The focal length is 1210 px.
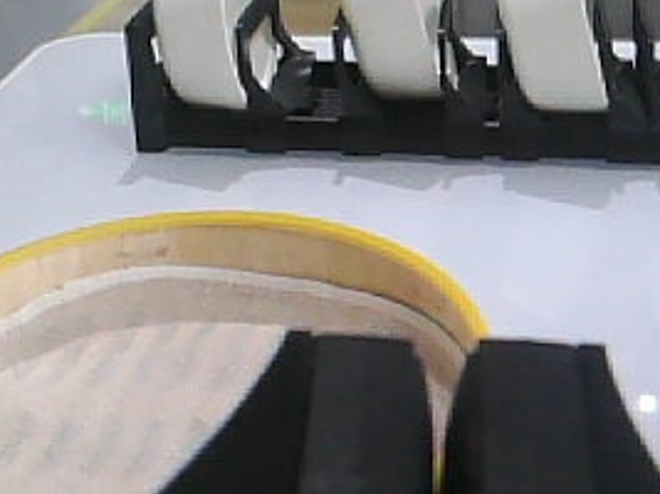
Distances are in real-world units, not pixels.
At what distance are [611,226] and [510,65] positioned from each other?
0.133 meters

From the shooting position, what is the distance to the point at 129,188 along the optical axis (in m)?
0.698

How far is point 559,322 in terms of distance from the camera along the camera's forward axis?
21.85 inches

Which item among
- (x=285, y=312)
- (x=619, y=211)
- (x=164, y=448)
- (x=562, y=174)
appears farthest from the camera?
(x=562, y=174)

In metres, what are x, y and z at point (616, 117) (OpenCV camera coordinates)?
(0.168, -0.076, 0.696)

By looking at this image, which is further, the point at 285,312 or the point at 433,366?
the point at 285,312

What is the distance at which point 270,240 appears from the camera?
0.515 m

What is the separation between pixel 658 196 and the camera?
662mm

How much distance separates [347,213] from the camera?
2.166 feet

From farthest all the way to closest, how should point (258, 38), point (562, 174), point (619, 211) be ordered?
point (258, 38) → point (562, 174) → point (619, 211)

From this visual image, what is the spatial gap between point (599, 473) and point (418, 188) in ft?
1.938

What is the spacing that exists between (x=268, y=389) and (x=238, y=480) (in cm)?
1.5

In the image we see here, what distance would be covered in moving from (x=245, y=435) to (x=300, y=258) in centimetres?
41.6

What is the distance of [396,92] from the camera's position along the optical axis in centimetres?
72.1

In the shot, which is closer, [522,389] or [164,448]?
[522,389]

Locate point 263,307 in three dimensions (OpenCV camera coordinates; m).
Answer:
(-0.028, 0.025, 0.515)

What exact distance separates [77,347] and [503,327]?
0.612 feet

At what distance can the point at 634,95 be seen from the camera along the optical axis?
2.389 feet

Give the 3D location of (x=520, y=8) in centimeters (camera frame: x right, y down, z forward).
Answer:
(10.7, -13.5, 67.2)

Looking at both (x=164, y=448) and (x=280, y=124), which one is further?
(x=280, y=124)

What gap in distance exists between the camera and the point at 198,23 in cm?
70.2

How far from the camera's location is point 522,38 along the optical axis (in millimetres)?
677

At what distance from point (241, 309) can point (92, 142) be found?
277 mm
